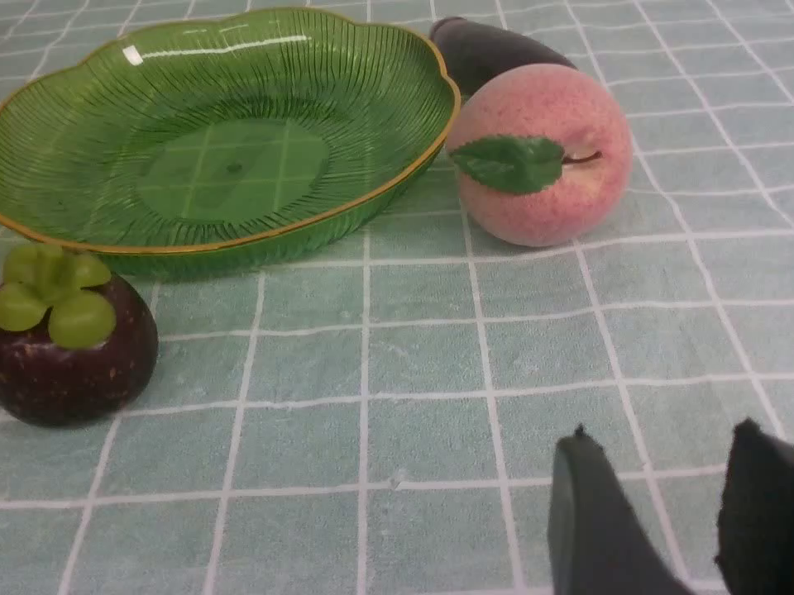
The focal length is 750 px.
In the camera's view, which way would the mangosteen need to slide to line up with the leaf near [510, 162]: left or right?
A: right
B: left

A

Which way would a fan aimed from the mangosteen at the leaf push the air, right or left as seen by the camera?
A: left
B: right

B

